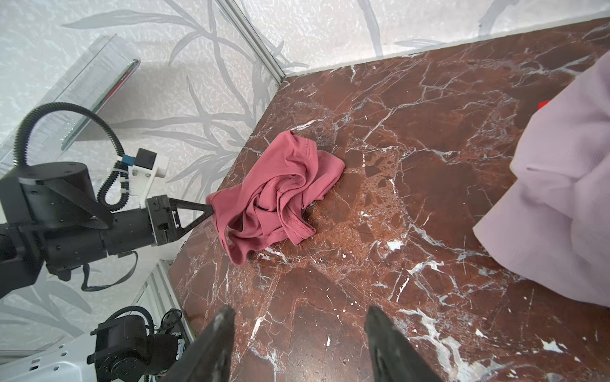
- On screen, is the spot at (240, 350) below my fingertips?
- yes
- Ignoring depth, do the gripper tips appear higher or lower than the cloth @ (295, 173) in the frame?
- lower
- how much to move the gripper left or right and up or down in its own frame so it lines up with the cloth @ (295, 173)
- 0.2 cm right, then 6.7 cm down
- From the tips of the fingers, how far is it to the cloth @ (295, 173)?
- 32.9 cm
